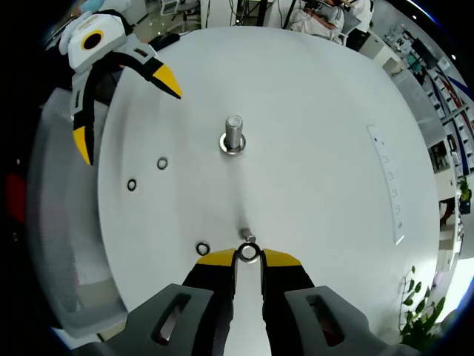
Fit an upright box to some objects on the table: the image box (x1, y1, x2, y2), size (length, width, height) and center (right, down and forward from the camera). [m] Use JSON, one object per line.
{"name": "metal bolt", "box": [219, 115, 246, 155], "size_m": [0.035, 0.028, 0.066], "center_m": [-0.006, -0.049, 0.192]}

